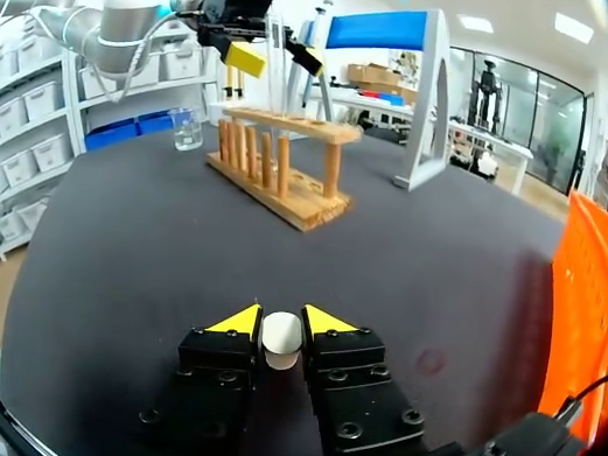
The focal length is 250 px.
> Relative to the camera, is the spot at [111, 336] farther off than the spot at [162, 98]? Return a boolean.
False
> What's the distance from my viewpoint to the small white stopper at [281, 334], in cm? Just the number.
10.1
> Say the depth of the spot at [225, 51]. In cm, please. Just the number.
18.3
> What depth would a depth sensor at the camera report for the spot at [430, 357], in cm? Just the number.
12.0
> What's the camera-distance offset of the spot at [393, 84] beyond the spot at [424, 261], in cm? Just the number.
305.9
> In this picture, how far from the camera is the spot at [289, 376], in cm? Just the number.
11.2
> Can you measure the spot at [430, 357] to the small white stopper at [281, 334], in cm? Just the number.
9.4
